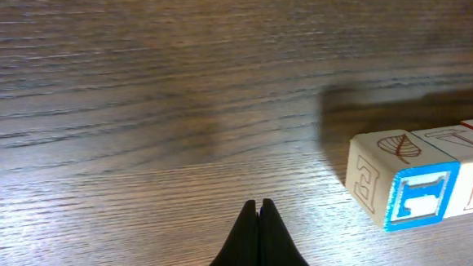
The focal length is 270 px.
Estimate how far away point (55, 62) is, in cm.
8.7
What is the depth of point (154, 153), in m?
0.106
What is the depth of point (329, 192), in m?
0.135
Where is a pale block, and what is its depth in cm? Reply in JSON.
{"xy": [401, 172], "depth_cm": 9.8}
